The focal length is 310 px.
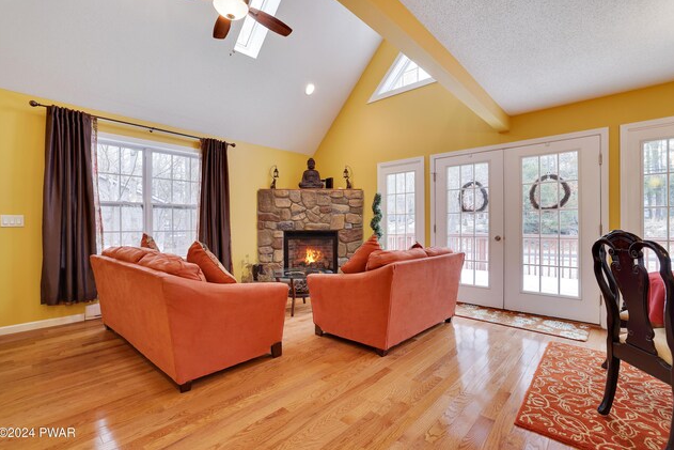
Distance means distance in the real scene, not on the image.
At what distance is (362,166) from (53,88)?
418cm

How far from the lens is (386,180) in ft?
17.3

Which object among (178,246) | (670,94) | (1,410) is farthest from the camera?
(178,246)

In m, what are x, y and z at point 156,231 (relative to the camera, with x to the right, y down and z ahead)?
(-2.54, 0.09, 4.42)

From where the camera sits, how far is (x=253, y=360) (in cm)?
262

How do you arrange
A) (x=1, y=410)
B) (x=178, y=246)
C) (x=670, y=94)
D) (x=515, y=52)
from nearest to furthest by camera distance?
1. (x=1, y=410)
2. (x=515, y=52)
3. (x=670, y=94)
4. (x=178, y=246)

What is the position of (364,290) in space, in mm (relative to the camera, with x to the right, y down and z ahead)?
(242, 563, 2696)

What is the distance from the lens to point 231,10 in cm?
249

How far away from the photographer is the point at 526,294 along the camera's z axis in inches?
155

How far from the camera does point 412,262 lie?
274 cm

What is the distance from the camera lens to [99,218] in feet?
12.3

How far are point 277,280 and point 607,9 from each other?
13.5 ft

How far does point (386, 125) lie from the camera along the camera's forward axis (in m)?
5.26

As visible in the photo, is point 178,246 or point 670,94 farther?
point 178,246

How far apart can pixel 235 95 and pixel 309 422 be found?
4319 millimetres

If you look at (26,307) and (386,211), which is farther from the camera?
(386,211)

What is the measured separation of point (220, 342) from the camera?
89.9 inches

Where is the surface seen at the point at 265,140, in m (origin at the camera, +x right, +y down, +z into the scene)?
(-1.25, -1.48, 5.48)

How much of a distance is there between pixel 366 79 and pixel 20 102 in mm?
4680

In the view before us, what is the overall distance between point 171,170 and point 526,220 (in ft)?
16.1

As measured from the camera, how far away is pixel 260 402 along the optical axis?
2.00 m

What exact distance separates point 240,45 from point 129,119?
174cm

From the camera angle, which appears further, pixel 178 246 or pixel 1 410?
pixel 178 246
